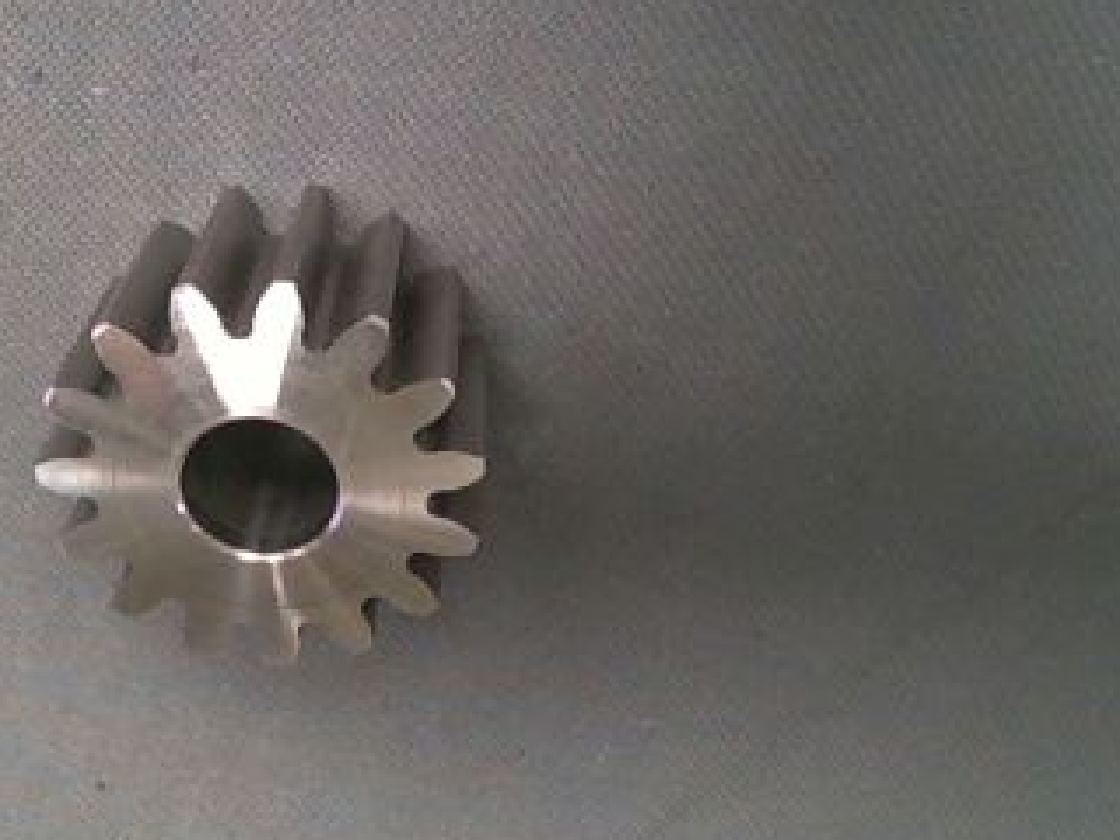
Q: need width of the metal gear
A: 3.9 cm
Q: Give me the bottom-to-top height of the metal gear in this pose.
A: 2.5 cm
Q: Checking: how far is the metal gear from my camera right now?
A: 13.4 cm
